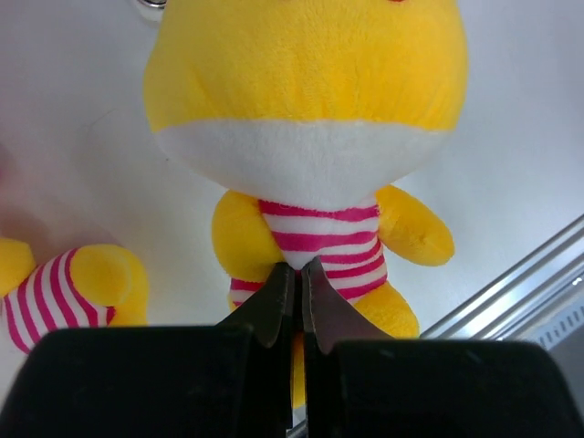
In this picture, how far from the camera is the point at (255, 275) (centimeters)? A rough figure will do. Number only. 13
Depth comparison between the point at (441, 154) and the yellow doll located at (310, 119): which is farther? point at (441, 154)
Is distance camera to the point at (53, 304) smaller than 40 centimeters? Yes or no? Yes.
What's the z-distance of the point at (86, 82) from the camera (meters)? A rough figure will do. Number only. 0.27
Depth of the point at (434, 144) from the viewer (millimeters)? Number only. 117
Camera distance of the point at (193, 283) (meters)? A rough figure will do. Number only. 0.32
